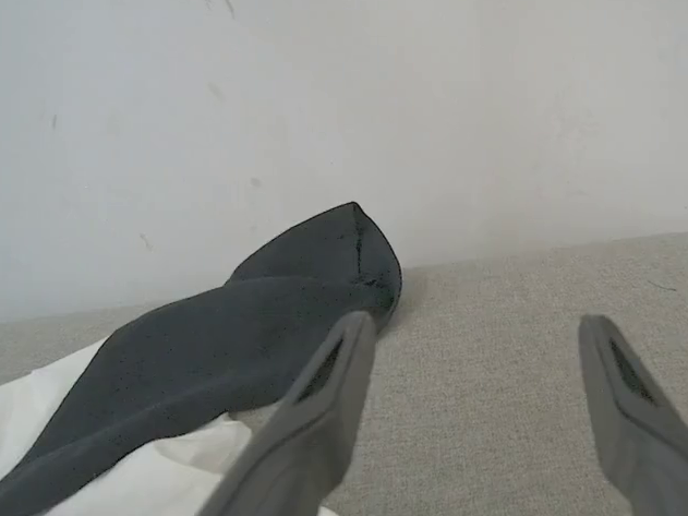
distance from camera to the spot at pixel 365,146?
51.4 cm
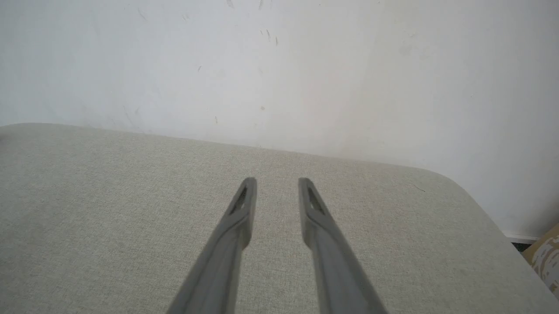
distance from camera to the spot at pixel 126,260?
21.9 cm
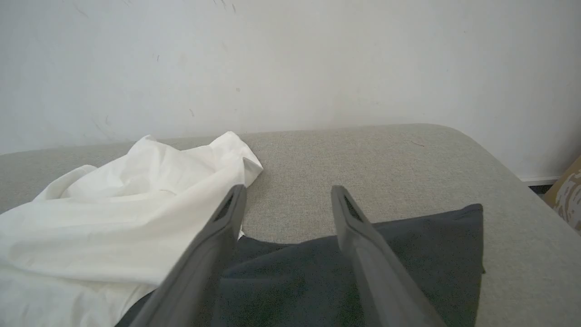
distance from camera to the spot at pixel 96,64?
46.5 cm
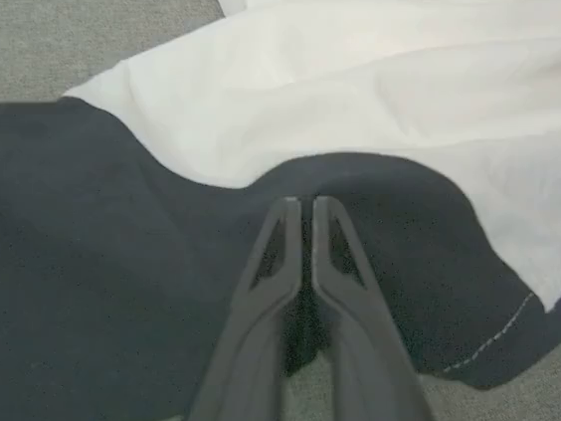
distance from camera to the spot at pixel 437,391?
17.8 cm
